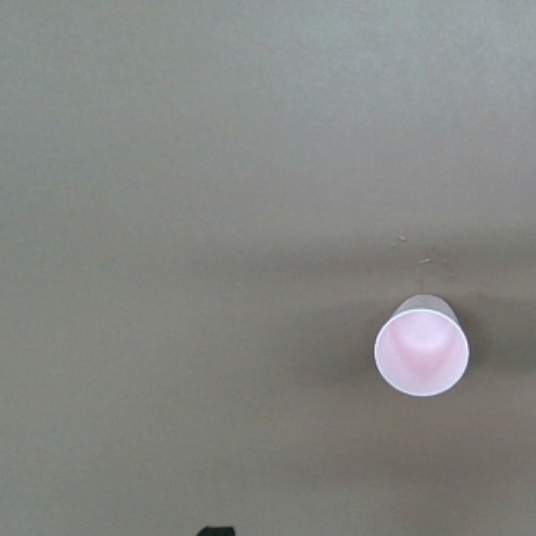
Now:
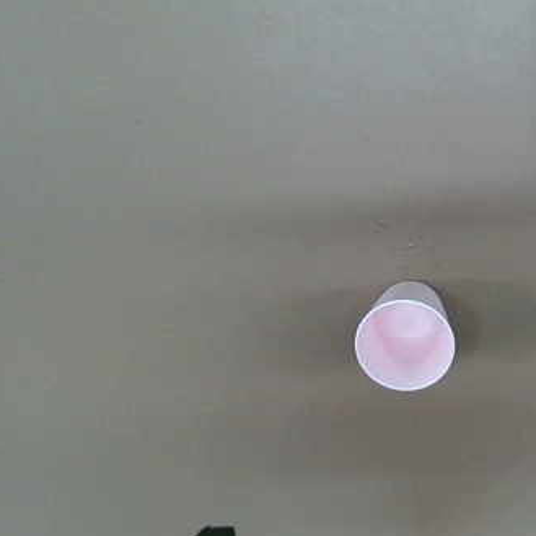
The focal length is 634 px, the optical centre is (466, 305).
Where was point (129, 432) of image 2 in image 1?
[149, 435]
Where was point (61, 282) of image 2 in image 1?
[93, 288]
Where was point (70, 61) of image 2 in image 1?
[118, 81]
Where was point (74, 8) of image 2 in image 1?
[125, 34]
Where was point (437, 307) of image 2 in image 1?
[452, 317]
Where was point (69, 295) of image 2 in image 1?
[100, 300]
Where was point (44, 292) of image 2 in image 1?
[77, 297]
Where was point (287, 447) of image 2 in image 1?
[301, 453]
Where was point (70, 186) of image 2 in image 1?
[109, 197]
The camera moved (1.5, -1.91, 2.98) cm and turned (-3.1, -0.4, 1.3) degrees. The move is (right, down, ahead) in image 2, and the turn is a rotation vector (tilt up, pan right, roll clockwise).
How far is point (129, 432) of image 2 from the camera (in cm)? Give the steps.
Match in image 1: (149, 435)
Lens distortion: small
Without the rotation = (149, 435) rotated by (3.1, 0.4, -1.3) degrees = (160, 406)
Disparity in x = 160 - 129 = 31 px
Pixels from centre = 160 - 466 = -306 px
Depth = (focal length · move right - pixels from centre · move ahead) / disparity = (634 · 1.5 - (-306) · 2.98) / 31 = (951 - (-911.88)) / 31 = 1862.88 / 31 = 60.1 cm
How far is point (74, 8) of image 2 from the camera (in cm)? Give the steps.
Match in image 1: (125, 34)
Lens distortion: small
Without the rotation = (125, 34) rotated by (3.1, 0.4, -1.3) degrees = (116, 2)
Disparity in x = 116 - 74 = 42 px
Pixels from centre = 116 - 466 = -350 px
Depth = (focal length · move right - pixels from centre · move ahead) / disparity = (634 · 1.5 - (-350) · 2.98) / 42 = (951 - (-1043)) / 42 = 1994 / 42 = 47.5 cm
